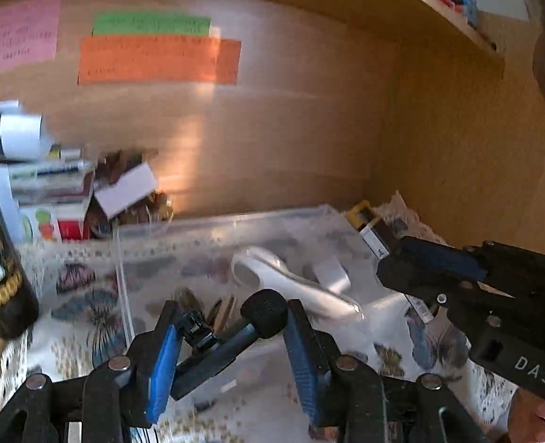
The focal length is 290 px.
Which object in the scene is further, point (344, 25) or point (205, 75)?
point (344, 25)

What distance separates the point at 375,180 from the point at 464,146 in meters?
0.214

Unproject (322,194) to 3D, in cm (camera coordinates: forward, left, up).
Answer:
(53.5, -9.3, 5.1)

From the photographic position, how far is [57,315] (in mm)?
206

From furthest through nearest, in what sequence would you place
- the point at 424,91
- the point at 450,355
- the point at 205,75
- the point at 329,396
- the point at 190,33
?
the point at 424,91
the point at 205,75
the point at 190,33
the point at 450,355
the point at 329,396

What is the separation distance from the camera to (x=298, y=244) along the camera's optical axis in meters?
0.407

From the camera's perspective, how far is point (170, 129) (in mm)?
351

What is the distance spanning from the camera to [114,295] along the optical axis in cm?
25.4

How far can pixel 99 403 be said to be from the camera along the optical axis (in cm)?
5.2

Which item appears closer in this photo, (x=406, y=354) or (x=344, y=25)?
(x=406, y=354)

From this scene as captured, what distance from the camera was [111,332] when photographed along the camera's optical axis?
0.217m

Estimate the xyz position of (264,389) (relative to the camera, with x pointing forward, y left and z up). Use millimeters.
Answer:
(209, 3, -137)

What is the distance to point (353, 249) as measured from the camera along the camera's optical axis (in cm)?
42.1

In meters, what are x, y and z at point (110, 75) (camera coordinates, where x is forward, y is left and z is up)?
(0.275, 0.187, 0.180)

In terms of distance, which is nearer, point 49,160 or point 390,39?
point 49,160

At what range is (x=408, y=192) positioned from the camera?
0.492 m

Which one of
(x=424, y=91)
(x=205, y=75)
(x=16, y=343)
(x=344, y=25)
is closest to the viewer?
(x=16, y=343)

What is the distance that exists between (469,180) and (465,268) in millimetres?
333

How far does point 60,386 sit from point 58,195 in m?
0.225

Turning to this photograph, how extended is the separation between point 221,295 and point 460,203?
38.8cm

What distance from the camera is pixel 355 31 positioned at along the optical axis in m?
0.388

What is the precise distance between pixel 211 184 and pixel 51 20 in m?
0.328

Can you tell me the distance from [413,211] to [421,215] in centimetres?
1.7
